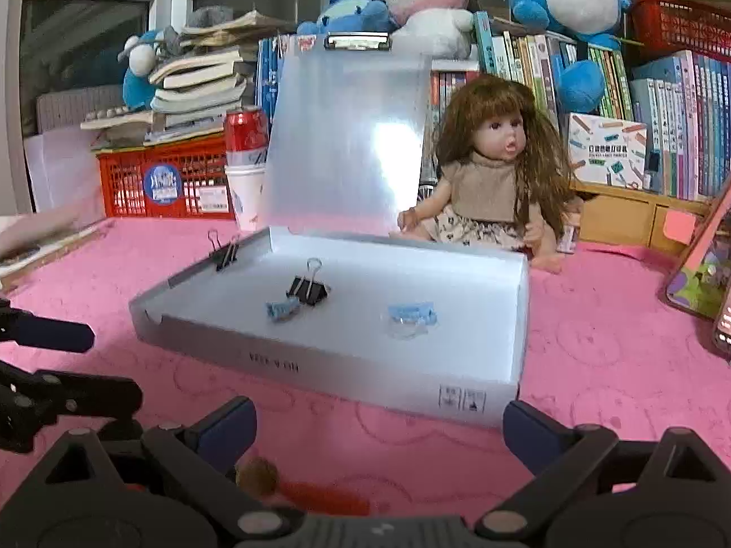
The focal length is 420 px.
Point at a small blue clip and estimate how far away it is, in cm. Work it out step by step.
Pixel: (277, 311)
Edges: (267, 314), (300, 304)
Size in the image = sqrt((300 - 267)^2 + (314 - 304)^2) = 34 px
True size ≈ 2.9 cm
Depth = focal length * true size / size in the image = 420 * 2.9 / 34 = 35.8 cm
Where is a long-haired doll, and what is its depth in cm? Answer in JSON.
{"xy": [502, 192], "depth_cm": 48.6}
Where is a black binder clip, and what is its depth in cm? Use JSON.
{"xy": [308, 291], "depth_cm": 36.7}
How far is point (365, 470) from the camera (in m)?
0.207
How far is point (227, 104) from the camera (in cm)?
57.4
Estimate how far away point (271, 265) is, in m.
0.450
